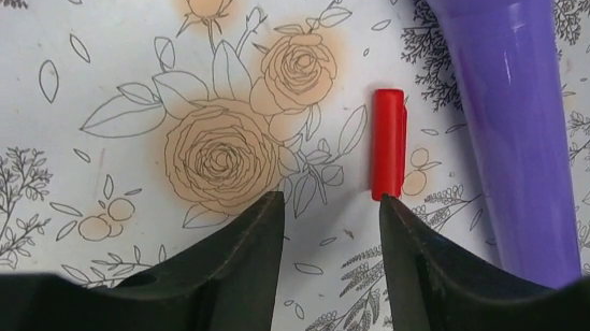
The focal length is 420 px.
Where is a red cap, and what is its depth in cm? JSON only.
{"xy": [388, 100], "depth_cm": 15.3}
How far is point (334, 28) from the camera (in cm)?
14.9
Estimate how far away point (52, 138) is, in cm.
13.0
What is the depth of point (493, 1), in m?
0.124
